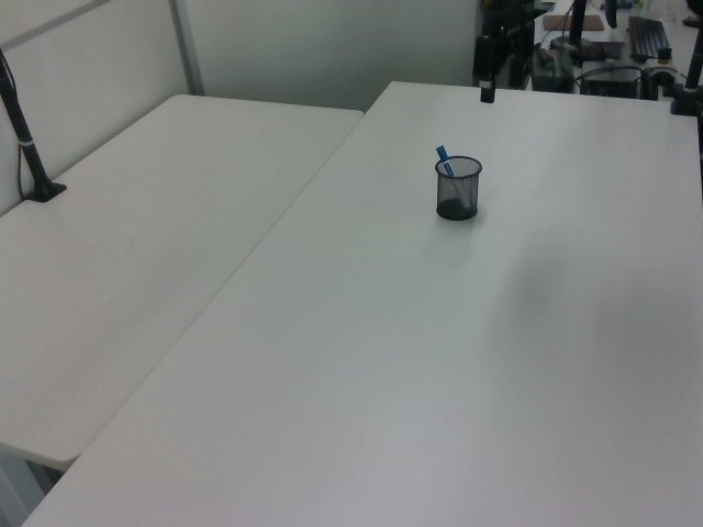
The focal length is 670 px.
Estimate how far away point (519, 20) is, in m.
0.994
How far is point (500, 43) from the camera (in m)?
1.013
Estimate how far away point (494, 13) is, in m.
0.999
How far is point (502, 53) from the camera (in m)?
1.023
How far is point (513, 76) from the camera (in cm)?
111.0
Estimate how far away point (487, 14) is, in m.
1.012
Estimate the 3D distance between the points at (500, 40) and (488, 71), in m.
0.052
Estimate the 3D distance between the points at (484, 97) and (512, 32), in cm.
10.4
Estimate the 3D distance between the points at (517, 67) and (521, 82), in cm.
2.6
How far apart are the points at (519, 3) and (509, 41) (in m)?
0.058
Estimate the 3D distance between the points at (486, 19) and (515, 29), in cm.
5.2
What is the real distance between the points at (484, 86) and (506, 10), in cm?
11.3
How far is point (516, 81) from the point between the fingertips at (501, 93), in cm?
4.5
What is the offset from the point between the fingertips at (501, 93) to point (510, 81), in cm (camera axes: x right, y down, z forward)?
2.1, -2.7, 2.9
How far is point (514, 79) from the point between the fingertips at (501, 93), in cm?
4.5
